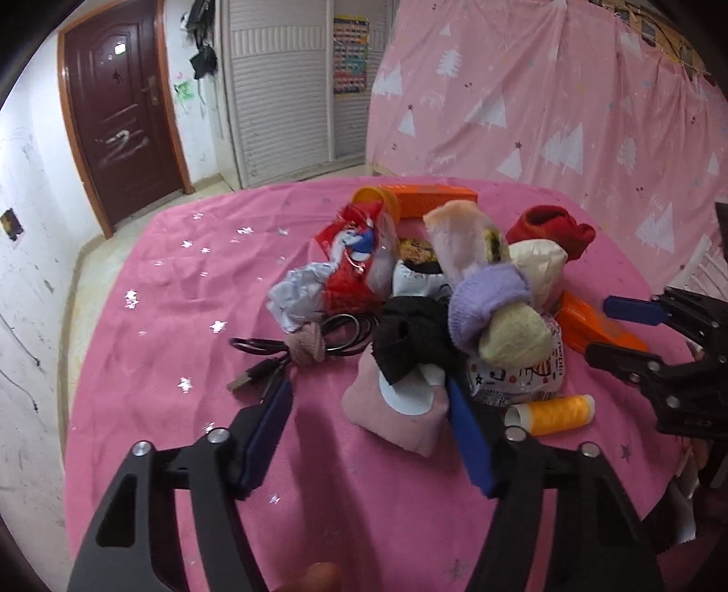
The range from the camera to the spot at pixel x=343, y=381 is 137mm.
Looking at the spot at pixel x=281, y=416 and the spot at pixel x=497, y=119, the camera sits closer to the spot at pixel x=281, y=416.
Comparing how far the spot at pixel x=388, y=329 and the spot at pixel x=209, y=340 are from the camera, the nearer is the spot at pixel x=388, y=329.
Between the spot at pixel x=454, y=135 and the spot at pixel x=453, y=339, the object deeper in the scene is the spot at pixel x=454, y=135.
